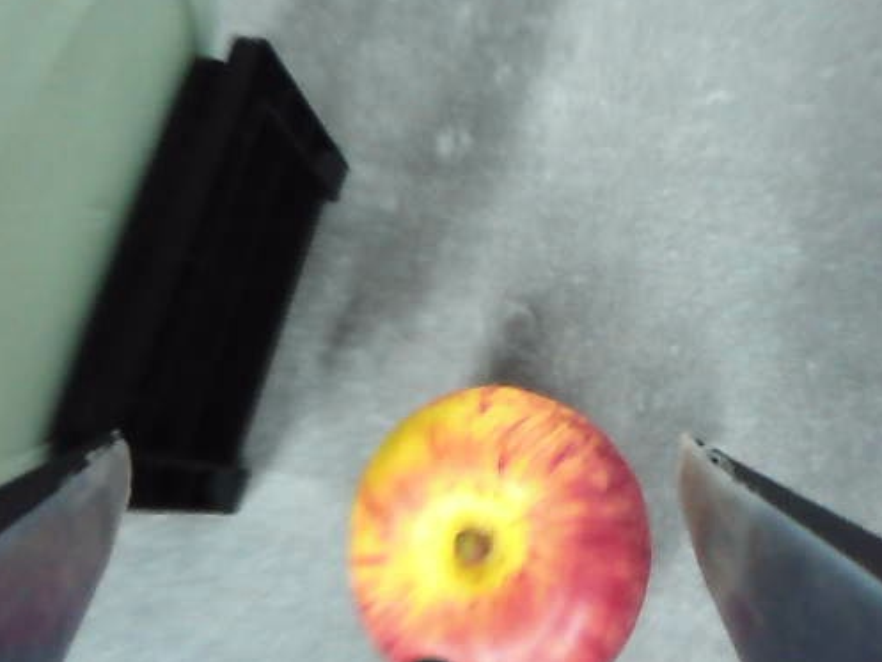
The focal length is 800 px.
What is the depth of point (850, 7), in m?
0.256
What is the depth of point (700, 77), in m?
0.259
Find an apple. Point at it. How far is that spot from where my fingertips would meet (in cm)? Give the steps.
Where the fingertips would meet: pixel (421, 455), depth ≈ 13.4 cm
Apple: pixel (501, 552), depth ≈ 17.2 cm
Forward = object depth - fingertip depth = 17.2 - 13.4 = 3.8 cm
Right of the fingertips ≈ 1.7 cm
Down from the fingertips ≈ 2.8 cm
Total distance = √(forward² + right² + down²) = √(3.8² + 1.7² + 2.8²) = 5.0 cm
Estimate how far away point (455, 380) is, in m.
0.247
